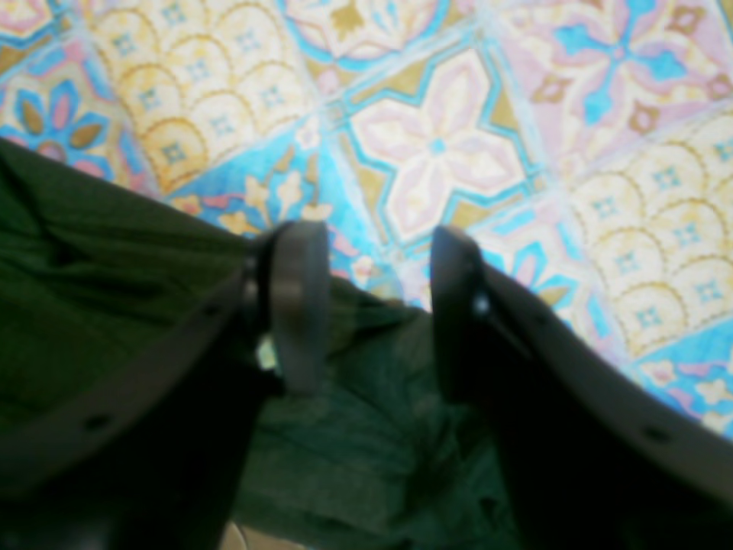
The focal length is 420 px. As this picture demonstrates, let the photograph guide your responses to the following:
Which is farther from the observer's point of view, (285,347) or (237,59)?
(237,59)

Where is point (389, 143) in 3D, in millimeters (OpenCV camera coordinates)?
(11, -62, 200)

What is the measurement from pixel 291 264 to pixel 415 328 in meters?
0.109

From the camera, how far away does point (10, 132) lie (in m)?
0.213

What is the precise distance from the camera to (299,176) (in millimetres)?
204

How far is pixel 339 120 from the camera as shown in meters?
0.200

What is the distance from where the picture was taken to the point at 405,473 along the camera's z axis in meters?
0.187

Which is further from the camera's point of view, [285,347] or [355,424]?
[355,424]

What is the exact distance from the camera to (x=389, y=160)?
200mm

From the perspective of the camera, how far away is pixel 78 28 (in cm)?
20.5

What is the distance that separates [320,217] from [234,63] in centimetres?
8.4

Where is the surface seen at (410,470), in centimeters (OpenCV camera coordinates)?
(2.0, 8.7, 18.7)

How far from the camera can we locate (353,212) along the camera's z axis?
20.4 cm

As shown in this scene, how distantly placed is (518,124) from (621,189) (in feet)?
0.187

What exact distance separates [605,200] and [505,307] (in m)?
0.147

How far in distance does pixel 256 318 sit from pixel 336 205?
12.5cm

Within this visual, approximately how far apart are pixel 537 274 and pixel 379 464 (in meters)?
0.115

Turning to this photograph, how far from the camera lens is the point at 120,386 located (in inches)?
2.58

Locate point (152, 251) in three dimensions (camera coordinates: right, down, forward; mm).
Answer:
(-95, -10, 187)

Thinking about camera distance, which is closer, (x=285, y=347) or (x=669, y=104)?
(x=285, y=347)

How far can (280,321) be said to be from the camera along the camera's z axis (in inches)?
3.46
